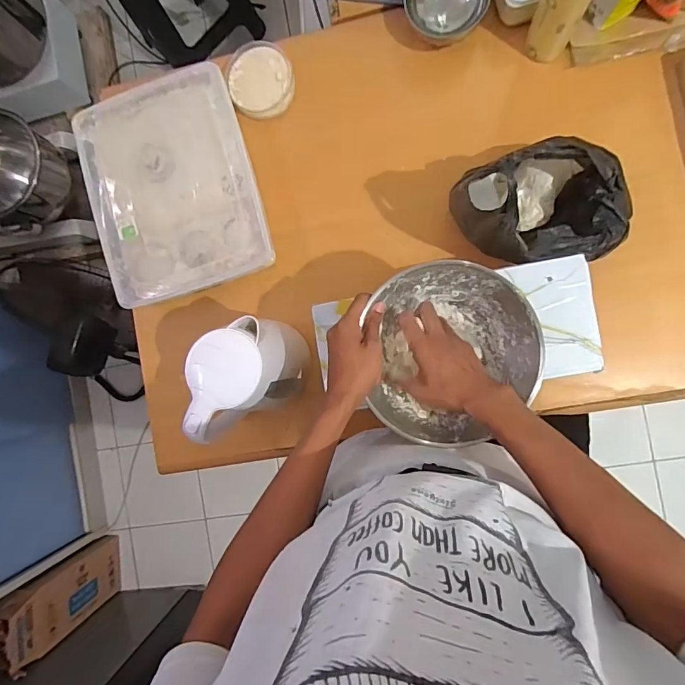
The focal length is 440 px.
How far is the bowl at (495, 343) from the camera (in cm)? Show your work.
Endpoints: (452, 259), (452, 447)
Real size ≈ 23.9 cm
Size in pixels = 447 - 259 = 188 px
Distance = focal length × real size / size in pixels = 440 × 23.9 / 188 = 55.9 cm
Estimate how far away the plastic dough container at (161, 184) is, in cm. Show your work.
Endpoints: (141, 85), (200, 290)
Real size ≈ 36.0 cm
Size in pixels = √((200 - 141)² + (290 - 85)²) = 213 px
Distance = focal length × real size / size in pixels = 440 × 36.0 / 213 = 74.4 cm
